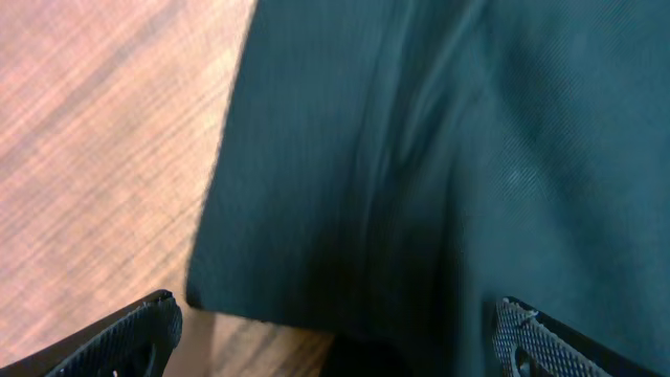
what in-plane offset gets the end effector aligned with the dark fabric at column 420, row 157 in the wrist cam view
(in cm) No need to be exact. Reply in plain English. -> 3 cm to the right and 3 cm up to line up with the dark fabric at column 420, row 157.
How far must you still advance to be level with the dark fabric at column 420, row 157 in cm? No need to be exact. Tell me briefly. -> 4 cm from the fingertips.
